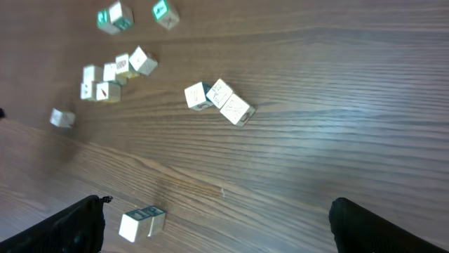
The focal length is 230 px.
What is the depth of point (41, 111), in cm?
54.8
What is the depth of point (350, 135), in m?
0.261
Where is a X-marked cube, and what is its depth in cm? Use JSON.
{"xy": [144, 63], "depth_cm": 37.7}
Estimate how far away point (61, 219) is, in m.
0.071
